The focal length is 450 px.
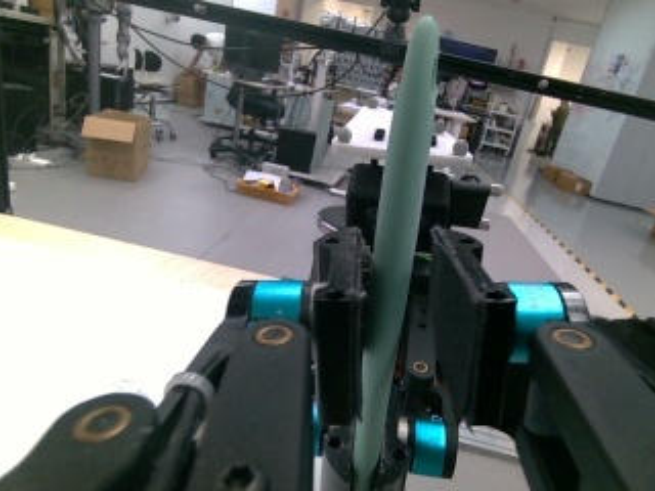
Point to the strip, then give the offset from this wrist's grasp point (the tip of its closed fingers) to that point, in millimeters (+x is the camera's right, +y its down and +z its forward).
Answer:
(394, 236), offset (-2, -9, -20)

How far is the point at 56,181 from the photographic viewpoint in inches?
101.93

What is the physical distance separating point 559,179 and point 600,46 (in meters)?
1.640

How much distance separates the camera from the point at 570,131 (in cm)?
487.6

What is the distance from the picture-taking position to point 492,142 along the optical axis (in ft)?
17.358

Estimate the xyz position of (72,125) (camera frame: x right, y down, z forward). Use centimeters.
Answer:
(-187.5, -88.4, 336.8)

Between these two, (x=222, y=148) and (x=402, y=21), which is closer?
(x=402, y=21)

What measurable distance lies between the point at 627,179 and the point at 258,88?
3.698 m

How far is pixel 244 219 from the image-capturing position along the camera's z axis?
8.452ft

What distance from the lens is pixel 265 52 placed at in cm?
350.0

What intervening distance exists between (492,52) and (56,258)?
18.167ft

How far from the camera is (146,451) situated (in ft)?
0.174

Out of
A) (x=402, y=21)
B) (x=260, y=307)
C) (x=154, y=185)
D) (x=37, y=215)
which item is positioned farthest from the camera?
(x=154, y=185)

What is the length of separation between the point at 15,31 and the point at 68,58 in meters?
0.318

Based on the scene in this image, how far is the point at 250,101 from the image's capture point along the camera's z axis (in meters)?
3.755

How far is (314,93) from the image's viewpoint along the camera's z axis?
11.665ft

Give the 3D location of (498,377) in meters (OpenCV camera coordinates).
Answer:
(0.031, 0.024, 0.077)

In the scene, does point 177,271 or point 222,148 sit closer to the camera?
point 177,271
